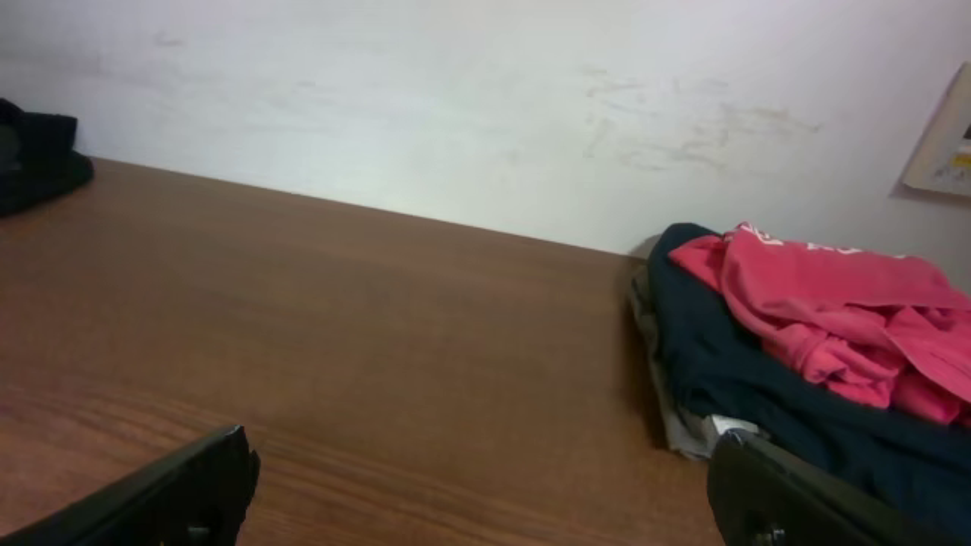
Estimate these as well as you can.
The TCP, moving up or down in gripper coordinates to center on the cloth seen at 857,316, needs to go 4 inches down.
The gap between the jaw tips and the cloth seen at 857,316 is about 14 inches.
